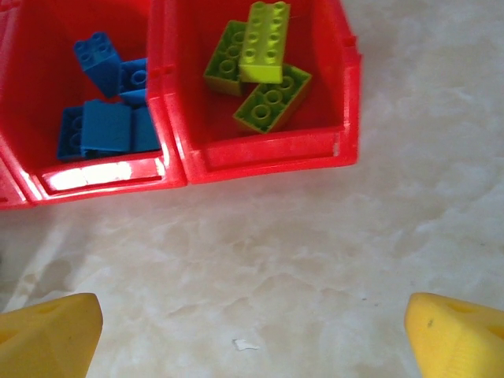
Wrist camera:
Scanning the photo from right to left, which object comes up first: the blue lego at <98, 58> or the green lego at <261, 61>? the green lego
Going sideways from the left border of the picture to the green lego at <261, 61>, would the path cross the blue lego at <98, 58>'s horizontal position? yes
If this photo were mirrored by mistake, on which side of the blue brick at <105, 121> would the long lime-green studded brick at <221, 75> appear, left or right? left
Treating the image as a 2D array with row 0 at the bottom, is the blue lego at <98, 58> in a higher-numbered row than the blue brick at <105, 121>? yes
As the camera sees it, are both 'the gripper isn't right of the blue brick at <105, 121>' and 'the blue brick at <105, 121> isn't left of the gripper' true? no
